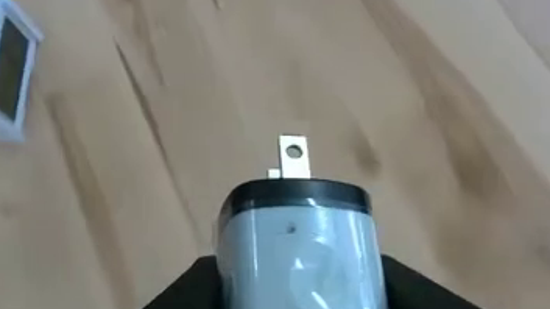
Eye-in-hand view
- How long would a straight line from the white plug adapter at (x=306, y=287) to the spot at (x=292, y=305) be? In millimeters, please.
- 4 millimetres
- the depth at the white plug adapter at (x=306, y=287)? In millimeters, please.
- 82 millimetres
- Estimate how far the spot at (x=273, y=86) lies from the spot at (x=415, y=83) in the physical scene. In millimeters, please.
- 66 millimetres
